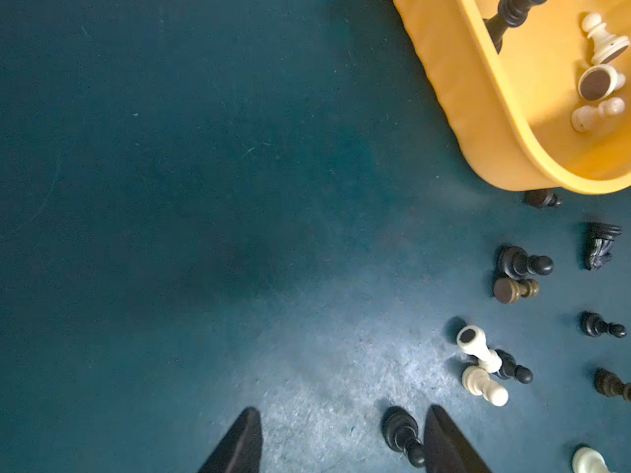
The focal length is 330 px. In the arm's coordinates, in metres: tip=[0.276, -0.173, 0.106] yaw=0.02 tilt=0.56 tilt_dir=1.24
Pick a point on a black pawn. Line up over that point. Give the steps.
Black pawn: pixel (595, 326)
Where the gripper would land: (306, 350)
Offset right in the image ≈ 0.195 m
Offset up in the image ≈ 0.005 m
Image right, in the arm's axes = (cos(yaw), sin(yaw)) = (cos(0.02), sin(0.02)) = (1.000, 0.020)
Image up, in the arm's axes = (-sin(yaw), cos(yaw)) = (-0.020, 1.000)
Move = offset right × image right + offset up × image up = 0.195 × (1.000, 0.020) + 0.005 × (-0.020, 1.000) = (0.195, 0.009) m
Goal = tip + move = (0.276, -0.173) + (0.195, 0.009) = (0.471, -0.164) m
Length of the move = √(0.195² + 0.009²) = 0.195 m
Lined up already (within 0.02 m)? 0.195 ≥ 0.02, so no
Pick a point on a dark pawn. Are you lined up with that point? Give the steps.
Dark pawn: pixel (608, 384)
Where the gripper would land: (306, 350)
Offset right in the image ≈ 0.203 m
Offset up in the image ≈ -0.031 m
Image right, in the arm's axes = (cos(yaw), sin(yaw)) = (cos(0.02), sin(0.02)) = (1.000, 0.020)
Image up, in the arm's axes = (-sin(yaw), cos(yaw)) = (-0.020, 1.000)
Move = offset right × image right + offset up × image up = 0.203 × (1.000, 0.020) + (-0.031) × (-0.020, 1.000) = (0.204, -0.027) m
Goal = tip + move = (0.276, -0.173) + (0.204, -0.027) = (0.480, -0.200) m
Length of the move = √(0.204² + (-0.027)²) = 0.206 m
Lined up (within 0.02 m)? 0.206 ≥ 0.02, so no
